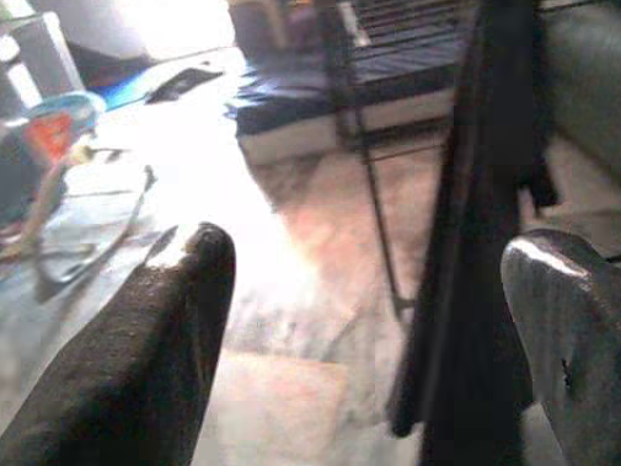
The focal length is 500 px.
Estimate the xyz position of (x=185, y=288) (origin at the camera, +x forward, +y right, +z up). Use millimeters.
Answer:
(74, -18, -8)

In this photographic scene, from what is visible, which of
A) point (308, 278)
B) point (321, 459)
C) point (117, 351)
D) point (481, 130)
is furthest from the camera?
point (308, 278)

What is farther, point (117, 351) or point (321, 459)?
point (321, 459)

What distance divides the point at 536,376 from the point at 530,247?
0.90 inches

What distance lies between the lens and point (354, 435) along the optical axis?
0.842 metres

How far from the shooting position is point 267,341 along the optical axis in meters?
1.021

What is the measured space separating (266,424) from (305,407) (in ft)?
0.243

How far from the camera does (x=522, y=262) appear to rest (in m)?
0.090

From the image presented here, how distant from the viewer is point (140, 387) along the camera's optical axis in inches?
2.40

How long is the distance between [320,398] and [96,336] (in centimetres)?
88.5

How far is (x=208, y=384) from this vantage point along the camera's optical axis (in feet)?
0.287

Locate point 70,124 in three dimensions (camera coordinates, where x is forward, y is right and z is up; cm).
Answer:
(144.8, -67.9, 30.9)

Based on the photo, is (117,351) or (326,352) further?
(326,352)

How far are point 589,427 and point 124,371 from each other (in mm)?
63

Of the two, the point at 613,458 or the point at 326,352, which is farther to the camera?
the point at 326,352

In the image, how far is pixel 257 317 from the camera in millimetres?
1077

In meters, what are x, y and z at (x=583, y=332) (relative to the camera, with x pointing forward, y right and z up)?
(0.069, 0.039, -0.014)

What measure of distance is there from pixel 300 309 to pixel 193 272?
1003mm

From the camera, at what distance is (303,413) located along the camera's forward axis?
2.912 ft

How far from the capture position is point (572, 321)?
72 millimetres

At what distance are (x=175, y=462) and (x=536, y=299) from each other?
6.3 cm

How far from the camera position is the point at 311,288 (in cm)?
111.1

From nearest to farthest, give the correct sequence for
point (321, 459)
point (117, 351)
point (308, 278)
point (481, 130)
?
1. point (117, 351)
2. point (481, 130)
3. point (321, 459)
4. point (308, 278)
